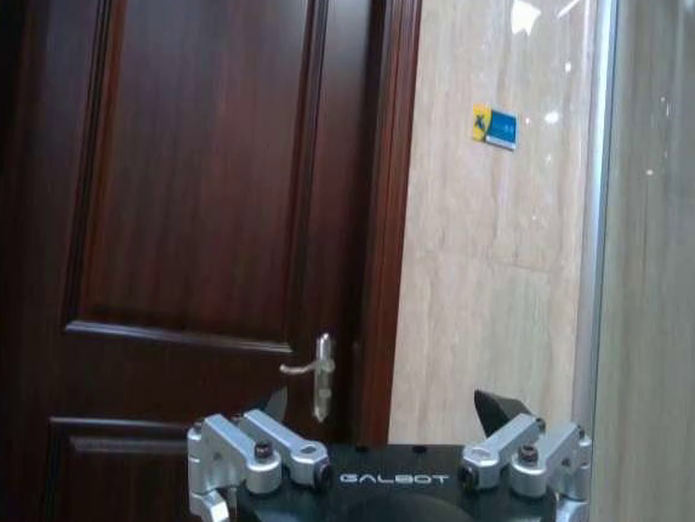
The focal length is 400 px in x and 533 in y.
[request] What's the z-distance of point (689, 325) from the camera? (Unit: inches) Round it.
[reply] 39 inches or so.
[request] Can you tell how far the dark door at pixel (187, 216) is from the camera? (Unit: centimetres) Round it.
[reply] I'd estimate 83 centimetres.
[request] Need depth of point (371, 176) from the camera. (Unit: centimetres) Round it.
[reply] Estimated at 86 centimetres.
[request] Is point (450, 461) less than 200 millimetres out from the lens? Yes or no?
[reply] yes
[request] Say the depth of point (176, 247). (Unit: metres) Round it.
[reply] About 0.82 metres.
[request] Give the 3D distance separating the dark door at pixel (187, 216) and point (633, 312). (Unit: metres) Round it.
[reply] Straight line: 1.05 metres.
